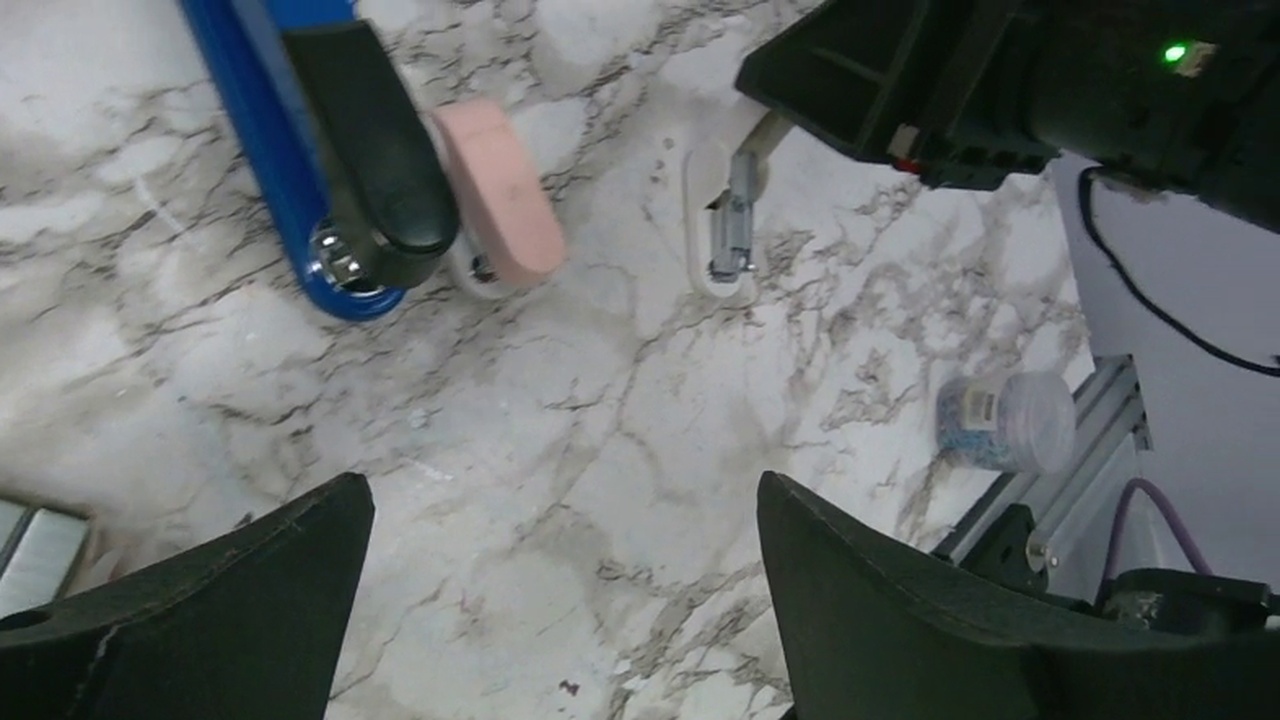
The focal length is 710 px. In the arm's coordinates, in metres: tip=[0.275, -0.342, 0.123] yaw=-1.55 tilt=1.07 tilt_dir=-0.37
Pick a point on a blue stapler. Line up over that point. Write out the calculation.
Blue stapler: at (308, 82)
Where the gripper would land: (389, 475)
Gap right in the image ≈ -0.043 m
Gap up in the image ≈ 0.097 m
Image right, in the arm's axes = (cos(yaw), sin(yaw)) = (cos(-1.55), sin(-1.55)) = (0.021, -1.000)
Image up, in the arm's axes = (-sin(yaw), cos(yaw)) = (1.000, 0.021)
Move = gap right × image right + gap up × image up = -0.043 × (0.021, -1.000) + 0.097 × (1.000, 0.021) = (0.096, 0.045) m
New position = tip + move = (0.275, -0.342) + (0.096, 0.045) = (0.371, -0.297) m
Length of the move = √(0.096² + 0.045²) = 0.106 m
Lined up to begin with (within 0.02 m)? 0.106 ≥ 0.02, so no
